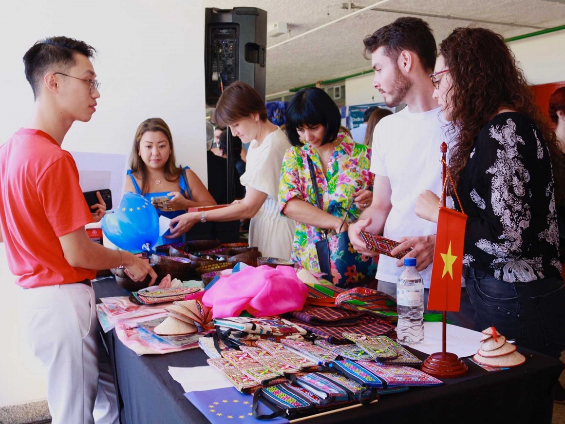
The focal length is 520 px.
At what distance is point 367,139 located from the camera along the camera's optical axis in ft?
13.5

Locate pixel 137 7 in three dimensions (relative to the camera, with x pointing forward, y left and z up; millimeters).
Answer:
(2931, 817, 1148)

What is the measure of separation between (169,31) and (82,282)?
6.16 ft

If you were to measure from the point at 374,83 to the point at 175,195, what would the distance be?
1387 millimetres

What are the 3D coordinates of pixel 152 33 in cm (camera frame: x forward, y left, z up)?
(299, 74, 102)

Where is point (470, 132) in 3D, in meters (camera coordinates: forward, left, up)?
(1.36, -0.49, 0.21)

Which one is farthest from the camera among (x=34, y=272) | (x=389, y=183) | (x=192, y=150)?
(x=192, y=150)

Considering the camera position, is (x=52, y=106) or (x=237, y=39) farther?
(x=237, y=39)

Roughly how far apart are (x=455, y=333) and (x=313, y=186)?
1029 mm

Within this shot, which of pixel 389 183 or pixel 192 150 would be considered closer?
pixel 389 183

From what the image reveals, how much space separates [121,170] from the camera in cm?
223

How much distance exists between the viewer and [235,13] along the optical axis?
11.0ft

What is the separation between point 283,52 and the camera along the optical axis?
36.1ft

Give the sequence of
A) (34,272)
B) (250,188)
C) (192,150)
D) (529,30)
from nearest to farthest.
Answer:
(34,272), (250,188), (192,150), (529,30)

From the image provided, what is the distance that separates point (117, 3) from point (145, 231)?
140 cm

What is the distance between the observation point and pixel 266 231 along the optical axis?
8.84 ft

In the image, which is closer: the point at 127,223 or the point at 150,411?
the point at 150,411

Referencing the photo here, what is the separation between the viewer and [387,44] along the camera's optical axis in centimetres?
179

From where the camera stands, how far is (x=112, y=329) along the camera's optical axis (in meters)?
1.59

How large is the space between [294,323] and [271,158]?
4.32 feet

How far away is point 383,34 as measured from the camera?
1.81m

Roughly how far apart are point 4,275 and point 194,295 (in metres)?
1.52

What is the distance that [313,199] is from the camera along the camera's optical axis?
7.29ft
